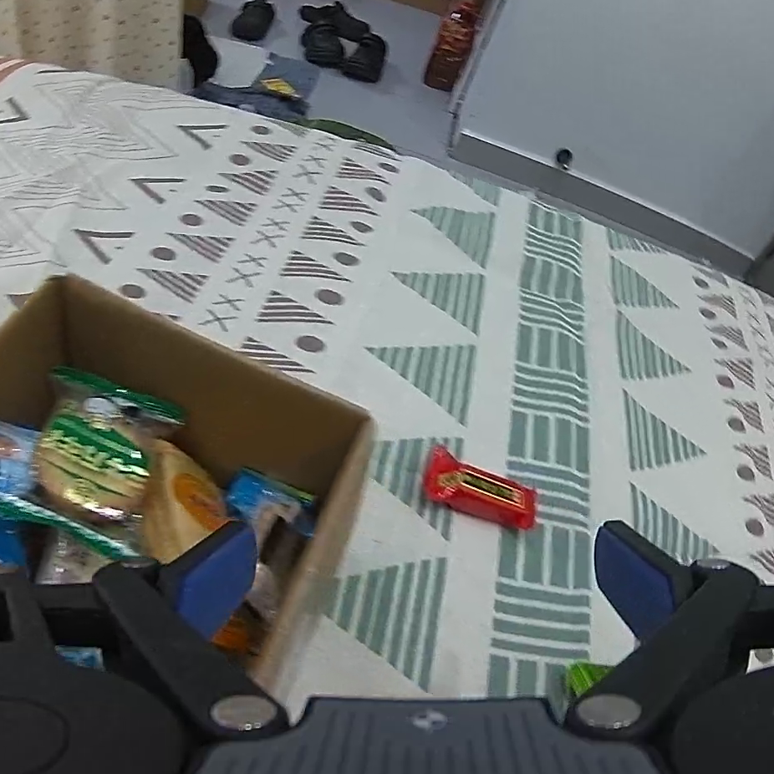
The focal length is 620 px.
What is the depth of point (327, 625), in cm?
26.0
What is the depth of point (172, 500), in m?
0.219
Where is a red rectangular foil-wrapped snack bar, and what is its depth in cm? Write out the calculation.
Position in the image: (481, 489)
Edge pixels: (425, 468), (536, 522)
Size in pixels = sqrt((536 - 425)**2 + (522 - 468)**2) = 123 px
Physical size ~ 6.7 cm
Depth = focal length * physical size / size in pixels = 620 * 6.7 / 123 = 33.8 cm
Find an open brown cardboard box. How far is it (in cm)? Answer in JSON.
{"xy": [303, 478], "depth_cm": 25.2}
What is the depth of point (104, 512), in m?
0.200
